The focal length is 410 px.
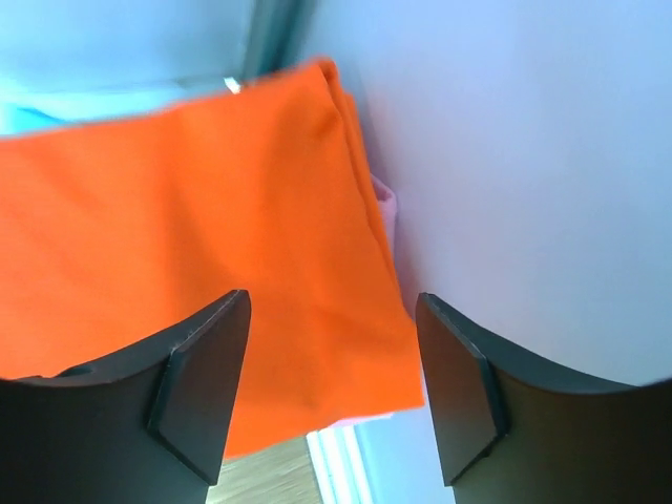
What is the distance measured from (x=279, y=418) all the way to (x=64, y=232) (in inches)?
6.21

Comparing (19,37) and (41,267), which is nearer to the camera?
(41,267)

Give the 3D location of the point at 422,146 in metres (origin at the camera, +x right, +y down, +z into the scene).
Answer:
(0.042, -0.052, 0.202)

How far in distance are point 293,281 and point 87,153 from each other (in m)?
0.140

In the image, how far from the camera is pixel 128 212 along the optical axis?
23.2 cm

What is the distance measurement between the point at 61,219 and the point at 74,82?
0.455 feet

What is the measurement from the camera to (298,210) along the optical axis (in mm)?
242

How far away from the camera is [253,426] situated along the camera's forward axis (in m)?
0.227

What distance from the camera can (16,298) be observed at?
21.3cm

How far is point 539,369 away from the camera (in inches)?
3.14

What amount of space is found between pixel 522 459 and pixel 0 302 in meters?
0.252

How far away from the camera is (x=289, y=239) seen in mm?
241

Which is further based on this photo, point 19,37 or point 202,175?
point 19,37

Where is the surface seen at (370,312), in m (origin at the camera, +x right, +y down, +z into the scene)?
(0.019, 0.035, 0.237)

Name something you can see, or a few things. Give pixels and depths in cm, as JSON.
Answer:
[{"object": "orange t-shirt", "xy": [189, 210], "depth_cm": 23.8}]

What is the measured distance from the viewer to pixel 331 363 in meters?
0.238

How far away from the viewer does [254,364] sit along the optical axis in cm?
22.9

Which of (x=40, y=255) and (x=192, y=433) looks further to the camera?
(x=40, y=255)
